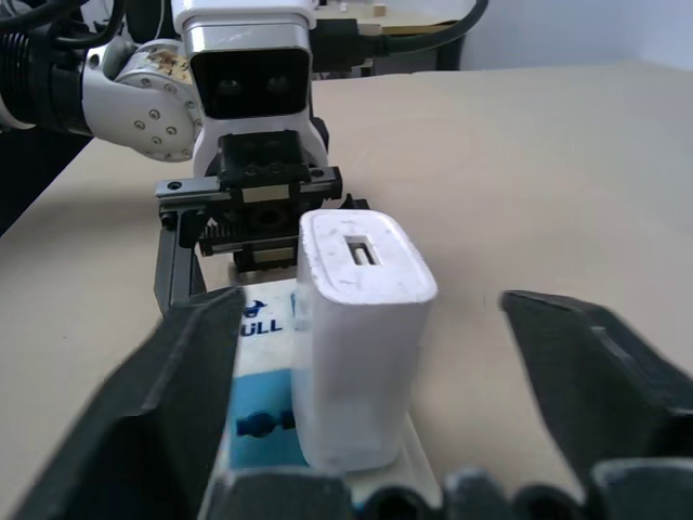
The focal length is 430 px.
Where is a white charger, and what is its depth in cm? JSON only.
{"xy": [366, 289], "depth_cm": 8.1}
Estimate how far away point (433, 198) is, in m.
0.29
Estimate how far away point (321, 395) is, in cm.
8.9
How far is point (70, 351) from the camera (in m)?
0.18
